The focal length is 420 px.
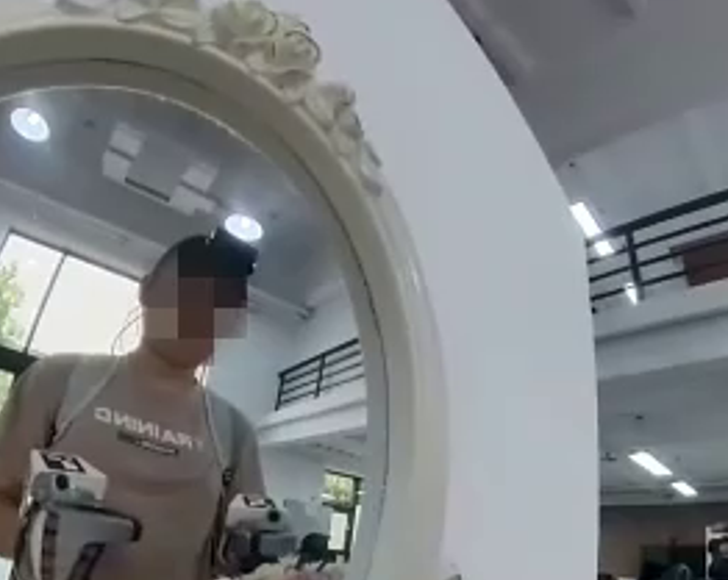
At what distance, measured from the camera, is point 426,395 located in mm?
353

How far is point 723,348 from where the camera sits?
1.96 meters

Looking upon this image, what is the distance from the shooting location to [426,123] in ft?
1.99

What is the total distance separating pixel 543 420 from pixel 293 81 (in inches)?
22.09

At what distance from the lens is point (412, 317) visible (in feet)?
1.23

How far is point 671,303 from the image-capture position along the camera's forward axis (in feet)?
7.49

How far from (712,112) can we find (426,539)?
4.09 m

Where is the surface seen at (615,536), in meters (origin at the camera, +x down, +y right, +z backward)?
(3.090, 3.391, -4.295)

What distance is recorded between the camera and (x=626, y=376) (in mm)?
2419

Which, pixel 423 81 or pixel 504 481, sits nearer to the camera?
pixel 504 481

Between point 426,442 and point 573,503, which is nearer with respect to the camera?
point 426,442

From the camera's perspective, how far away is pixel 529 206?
83.0 cm

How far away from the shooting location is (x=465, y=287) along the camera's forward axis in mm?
538

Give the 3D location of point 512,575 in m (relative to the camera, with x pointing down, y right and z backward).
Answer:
(0.360, 0.194, -0.431)

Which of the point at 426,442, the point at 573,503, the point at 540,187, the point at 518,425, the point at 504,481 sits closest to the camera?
the point at 426,442

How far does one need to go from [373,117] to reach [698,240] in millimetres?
3027

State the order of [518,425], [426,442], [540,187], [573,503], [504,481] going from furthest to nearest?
[540,187]
[573,503]
[518,425]
[504,481]
[426,442]

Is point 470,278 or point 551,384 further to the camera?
point 551,384

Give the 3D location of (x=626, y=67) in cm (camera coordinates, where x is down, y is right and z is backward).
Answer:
(-185.0, 192.6, -295.2)

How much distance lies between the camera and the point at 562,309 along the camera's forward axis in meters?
0.81

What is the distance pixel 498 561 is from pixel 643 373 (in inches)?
98.25

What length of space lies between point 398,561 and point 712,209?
11.436 feet

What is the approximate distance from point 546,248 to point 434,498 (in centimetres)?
65.5
